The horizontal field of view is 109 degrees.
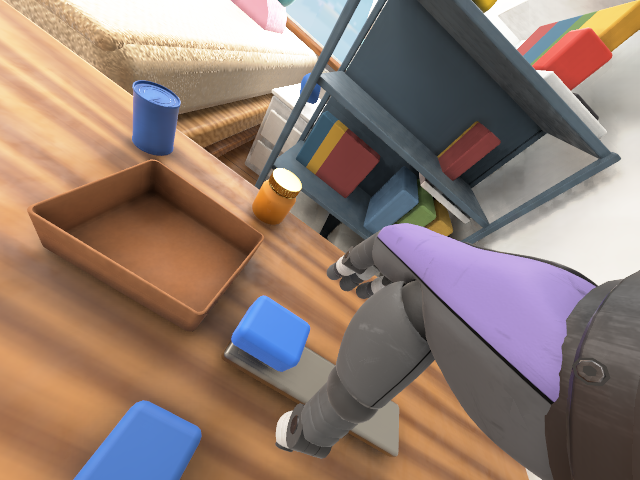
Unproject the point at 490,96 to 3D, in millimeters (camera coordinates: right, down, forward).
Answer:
(746, -628, 996)

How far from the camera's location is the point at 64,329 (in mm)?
214

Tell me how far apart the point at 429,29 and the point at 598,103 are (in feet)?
2.518

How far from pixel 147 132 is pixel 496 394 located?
47.1 cm

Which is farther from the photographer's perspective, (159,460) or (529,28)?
(529,28)

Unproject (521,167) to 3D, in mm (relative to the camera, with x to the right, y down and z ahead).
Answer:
(966, -347, 1091)

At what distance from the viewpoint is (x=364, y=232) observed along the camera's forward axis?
114.3 centimetres

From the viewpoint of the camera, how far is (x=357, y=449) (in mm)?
294

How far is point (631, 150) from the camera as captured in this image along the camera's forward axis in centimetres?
72.5

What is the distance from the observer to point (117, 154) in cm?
34.4

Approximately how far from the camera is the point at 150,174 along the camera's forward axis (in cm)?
31.5

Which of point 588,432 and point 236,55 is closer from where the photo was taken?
point 588,432

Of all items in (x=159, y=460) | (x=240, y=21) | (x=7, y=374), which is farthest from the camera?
(x=240, y=21)

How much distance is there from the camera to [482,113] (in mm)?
1038

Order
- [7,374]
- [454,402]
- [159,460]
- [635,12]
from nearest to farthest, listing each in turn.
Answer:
[159,460]
[7,374]
[454,402]
[635,12]

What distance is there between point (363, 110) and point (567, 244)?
80.4 centimetres

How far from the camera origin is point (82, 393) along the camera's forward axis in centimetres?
19.8

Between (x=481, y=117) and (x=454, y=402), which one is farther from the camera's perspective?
(x=481, y=117)

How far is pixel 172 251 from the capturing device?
0.305m

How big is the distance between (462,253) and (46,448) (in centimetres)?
31.5

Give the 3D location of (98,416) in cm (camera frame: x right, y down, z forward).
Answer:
(-19.1, 15.2, 19.6)

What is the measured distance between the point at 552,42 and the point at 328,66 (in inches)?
90.32

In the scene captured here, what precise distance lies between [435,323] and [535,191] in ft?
4.079
